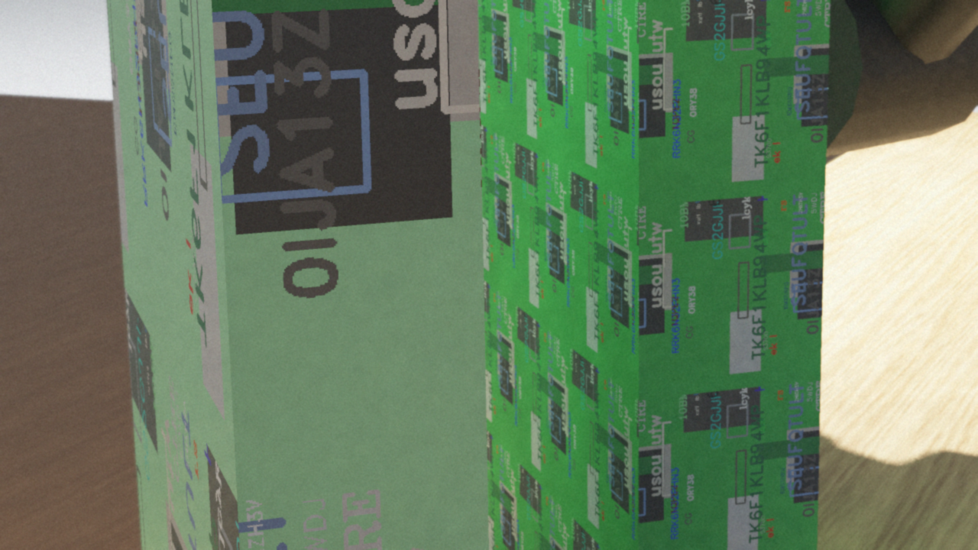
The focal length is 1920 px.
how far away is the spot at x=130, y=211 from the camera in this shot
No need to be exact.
Roughly 53 cm.
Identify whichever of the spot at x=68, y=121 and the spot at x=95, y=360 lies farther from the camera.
The spot at x=68, y=121.
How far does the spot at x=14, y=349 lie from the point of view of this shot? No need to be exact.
Roughly 338 cm.
